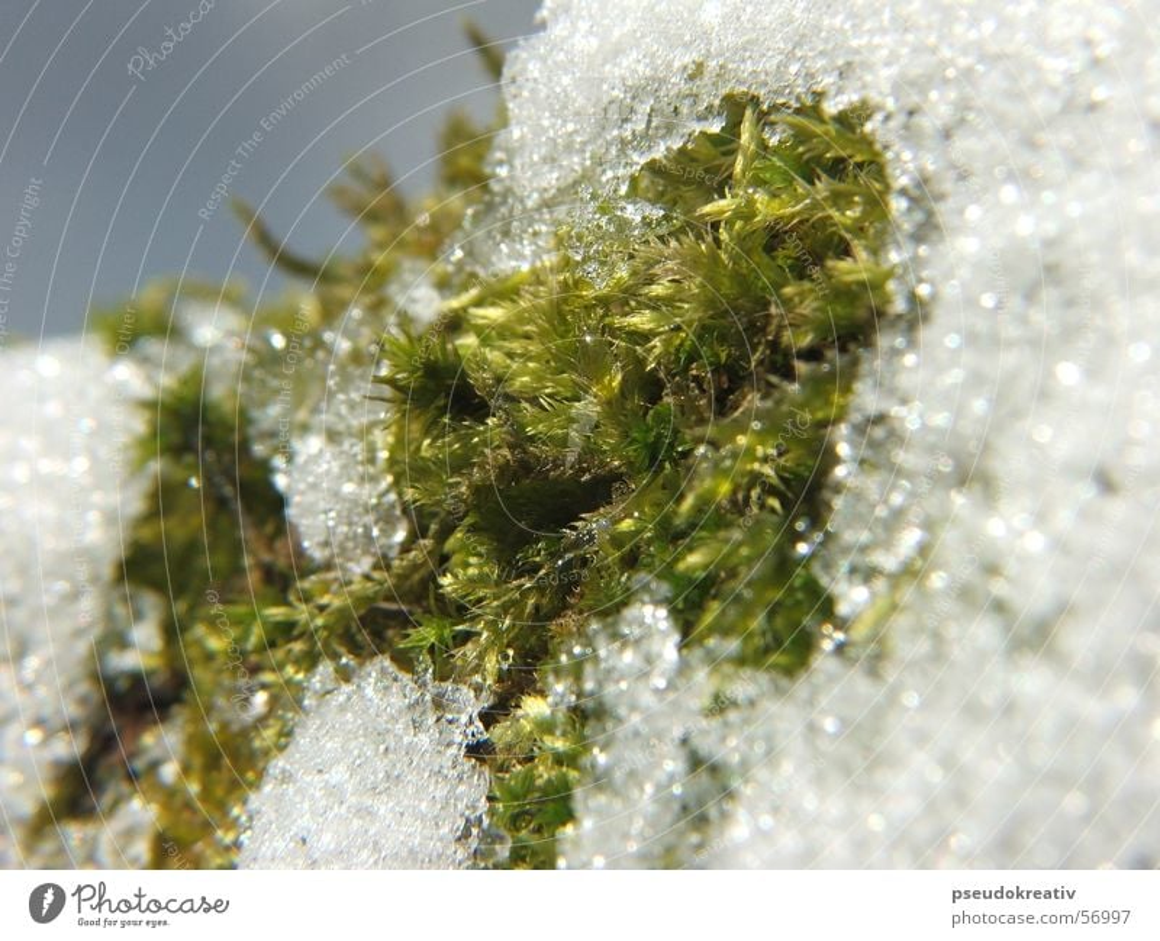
Report the depth value at the moss clump located at (524, 467). Use cm.
7.3 cm.
Checking: how far is point (456, 722) from my camera right now in cm?
7.3 cm.
distance camera point (748, 110)
Use cm.
7.0 cm.
Along the viewing direction, how far away is point (860, 161) in cm?
6.7 cm.
